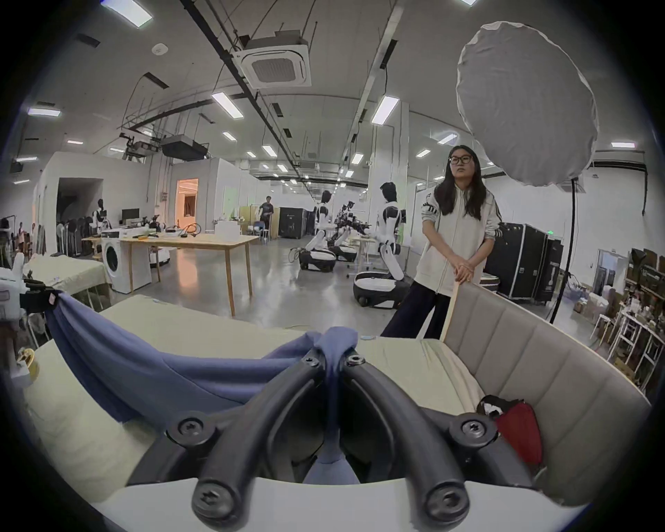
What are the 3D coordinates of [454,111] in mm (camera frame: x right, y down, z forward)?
(3796, -4796, 4041)

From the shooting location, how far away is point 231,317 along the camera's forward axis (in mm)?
1784

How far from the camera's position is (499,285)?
9.598 feet

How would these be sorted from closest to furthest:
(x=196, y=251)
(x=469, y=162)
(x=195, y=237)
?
(x=469, y=162), (x=195, y=237), (x=196, y=251)

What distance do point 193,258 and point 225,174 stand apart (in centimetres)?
377.6

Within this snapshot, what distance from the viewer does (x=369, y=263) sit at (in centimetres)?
480.2

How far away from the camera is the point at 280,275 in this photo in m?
3.403

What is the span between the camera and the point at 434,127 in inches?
202.49

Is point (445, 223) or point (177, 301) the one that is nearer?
point (445, 223)

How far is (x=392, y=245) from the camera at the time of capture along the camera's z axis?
91.72 inches

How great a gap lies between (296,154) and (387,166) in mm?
4298

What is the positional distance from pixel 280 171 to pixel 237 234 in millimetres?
6712

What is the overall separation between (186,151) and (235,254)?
422.9 cm

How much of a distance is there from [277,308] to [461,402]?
6.510ft

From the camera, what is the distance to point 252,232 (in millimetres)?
6390

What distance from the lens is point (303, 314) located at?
2.085 meters

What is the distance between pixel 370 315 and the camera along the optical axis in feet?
7.197

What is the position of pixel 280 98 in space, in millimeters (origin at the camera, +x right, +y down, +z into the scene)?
(-1739, -5518, 4784)

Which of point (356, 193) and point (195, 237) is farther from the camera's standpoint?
point (356, 193)

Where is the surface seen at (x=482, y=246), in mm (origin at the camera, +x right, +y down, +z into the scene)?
(817, -109, 866)

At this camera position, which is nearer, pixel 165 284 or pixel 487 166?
pixel 165 284

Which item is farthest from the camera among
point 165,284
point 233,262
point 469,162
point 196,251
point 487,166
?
point 487,166

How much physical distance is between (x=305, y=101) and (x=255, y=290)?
619.0 centimetres
